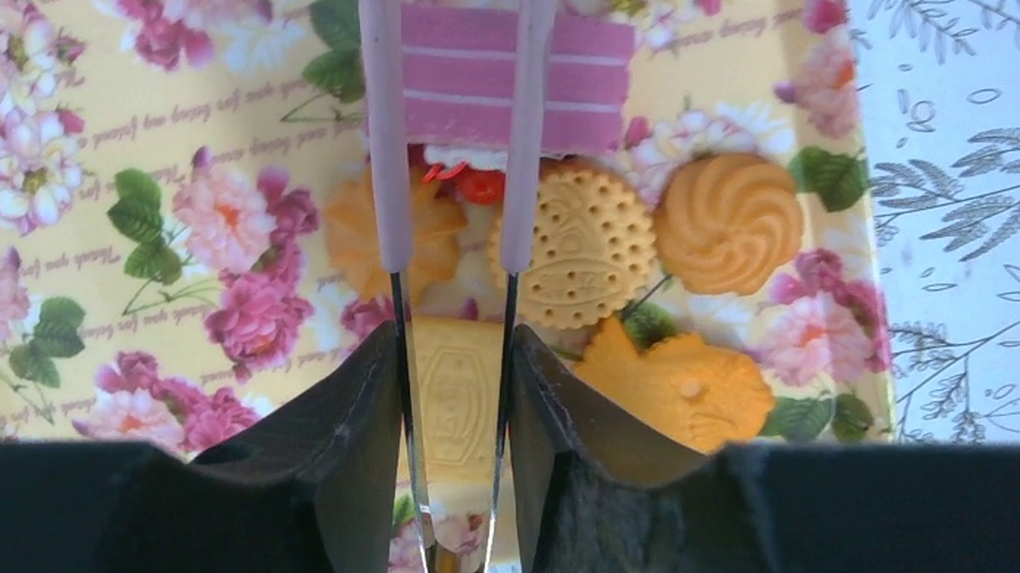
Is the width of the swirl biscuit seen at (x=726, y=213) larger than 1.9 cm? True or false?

True

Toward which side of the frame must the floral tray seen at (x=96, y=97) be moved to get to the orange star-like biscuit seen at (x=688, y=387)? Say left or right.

Right

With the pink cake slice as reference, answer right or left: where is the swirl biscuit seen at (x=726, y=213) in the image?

Right

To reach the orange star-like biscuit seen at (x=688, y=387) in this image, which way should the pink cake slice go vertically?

Down

